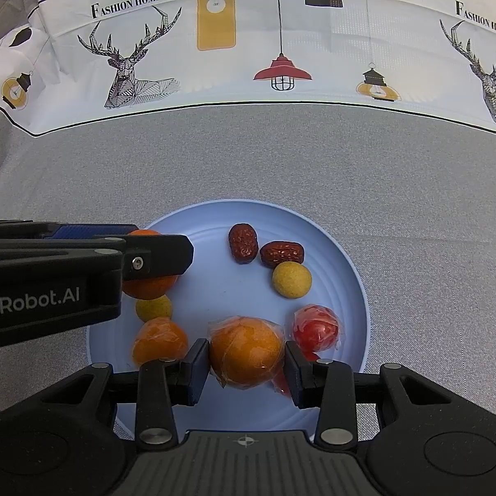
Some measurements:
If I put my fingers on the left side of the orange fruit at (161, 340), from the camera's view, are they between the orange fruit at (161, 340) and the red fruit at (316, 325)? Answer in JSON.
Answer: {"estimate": "no"}
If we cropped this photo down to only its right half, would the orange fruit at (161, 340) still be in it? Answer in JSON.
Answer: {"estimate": "no"}
